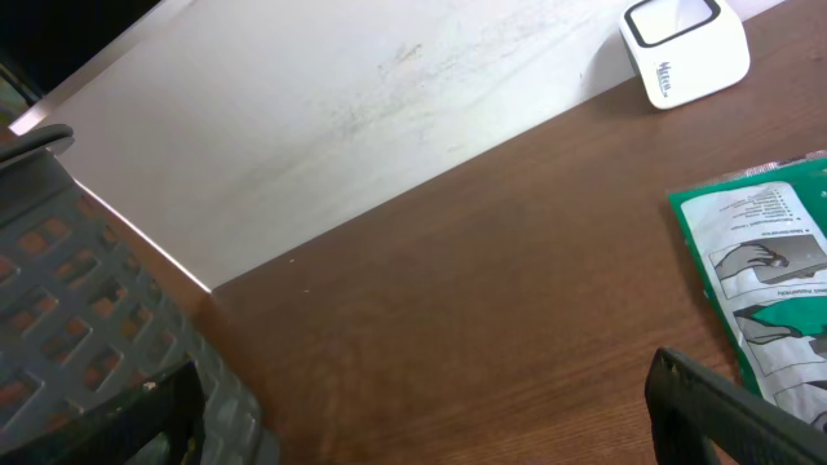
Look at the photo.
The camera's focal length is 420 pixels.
### Give the horizontal offset in the image from the fingertips to the packet.
21.4 cm to the right or so.

### For this image, determine the depth of the packet.
26.4 cm.

